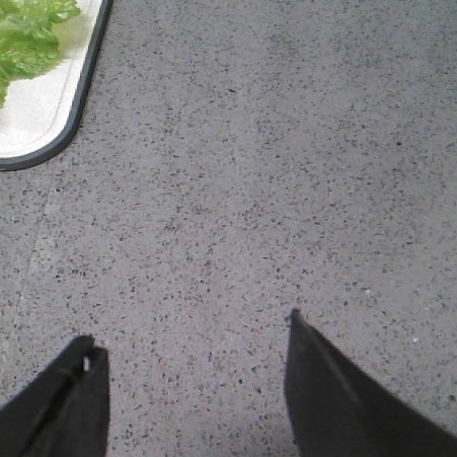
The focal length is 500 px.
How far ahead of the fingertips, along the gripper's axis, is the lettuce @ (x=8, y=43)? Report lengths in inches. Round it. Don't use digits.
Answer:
Thirteen inches.
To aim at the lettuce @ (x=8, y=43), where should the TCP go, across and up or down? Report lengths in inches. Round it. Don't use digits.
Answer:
Six inches to the left, then three inches up.
